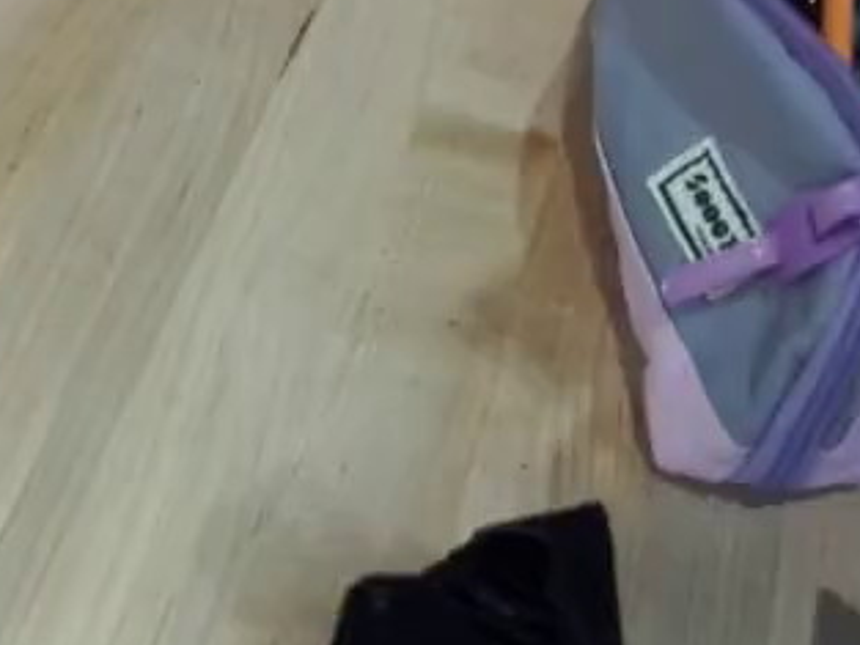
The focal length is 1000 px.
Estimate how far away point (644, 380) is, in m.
0.28
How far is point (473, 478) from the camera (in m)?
0.28
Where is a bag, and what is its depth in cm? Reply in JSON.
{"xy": [784, 215], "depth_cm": 24.0}
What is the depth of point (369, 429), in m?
0.28
